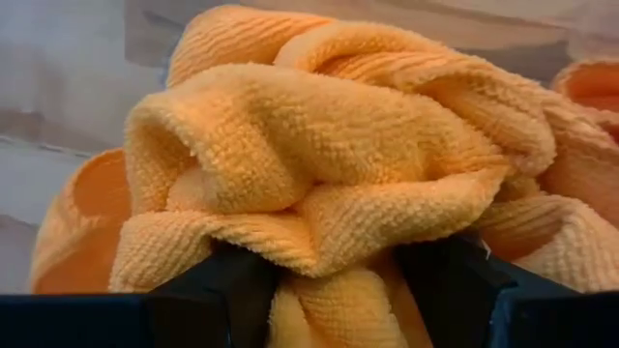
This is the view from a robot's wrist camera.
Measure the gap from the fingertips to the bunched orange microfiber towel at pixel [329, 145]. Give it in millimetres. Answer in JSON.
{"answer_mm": 45}

